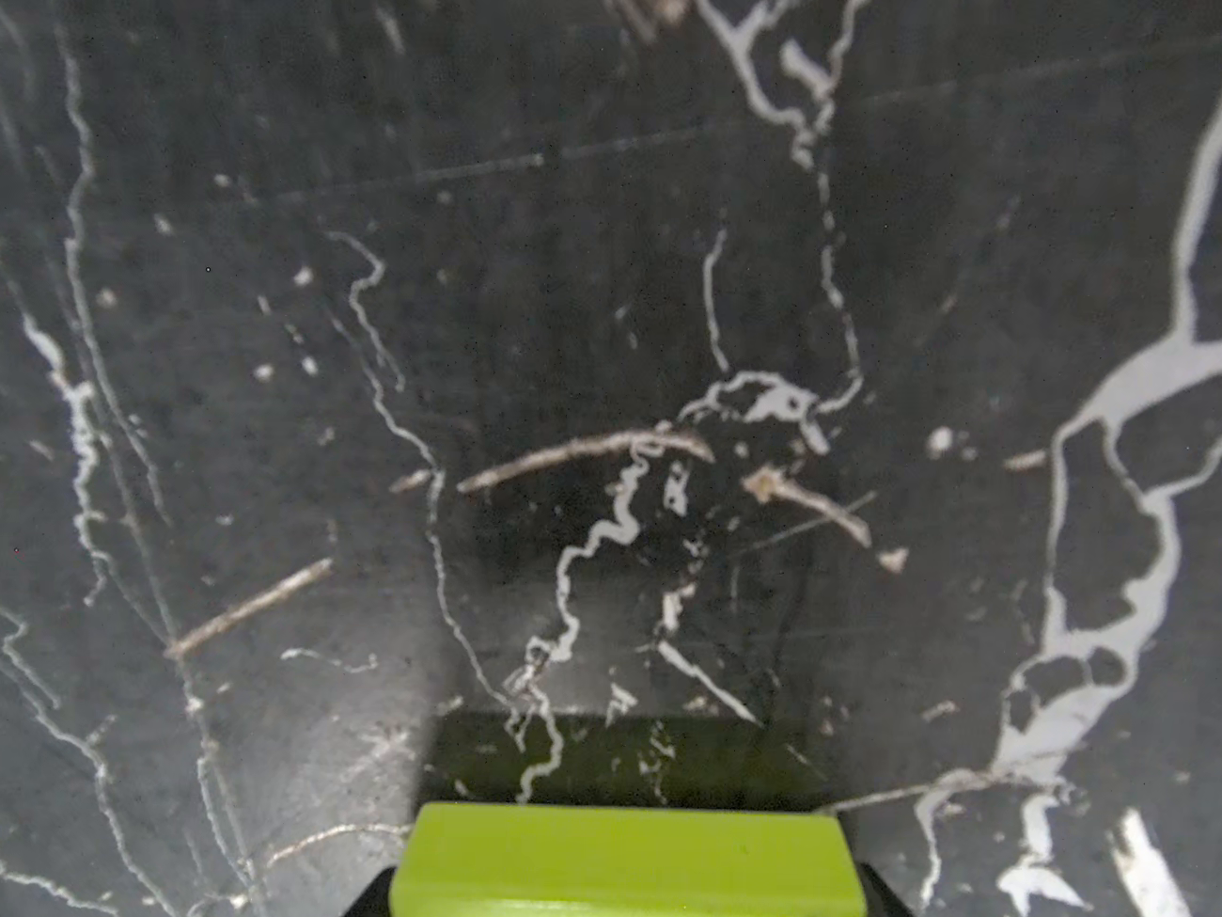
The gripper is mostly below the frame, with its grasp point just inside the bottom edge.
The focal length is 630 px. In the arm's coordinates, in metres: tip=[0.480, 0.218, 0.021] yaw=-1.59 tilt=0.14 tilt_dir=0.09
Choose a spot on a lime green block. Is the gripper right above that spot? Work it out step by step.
Lime green block: pixel (633, 901)
Spot straight below the gripper: (633, 897)
Error right in the image ≈ 0.000 m
Error up in the image ≈ 0.012 m
Image right, in the arm's axes = (cos(yaw), sin(yaw)) = (cos(-1.59), sin(-1.59)) = (-0.019, -1.000)
Image up, in the arm's axes = (-sin(yaw), cos(yaw)) = (1.000, -0.019)
Move = error right × image right + error up × image up = 0.000 × (-0.019, -1.000) + 0.012 × (1.000, -0.019) = (0.012, 0.000) m
Goal = tip + move = (0.480, 0.218) + (0.012, 0.000) = (0.492, 0.218) m
Distance to move = √(0.012² + 0.000²) = 0.012 m
Lined up (within 0.02 m)? 0.012 < 0.02, so yes
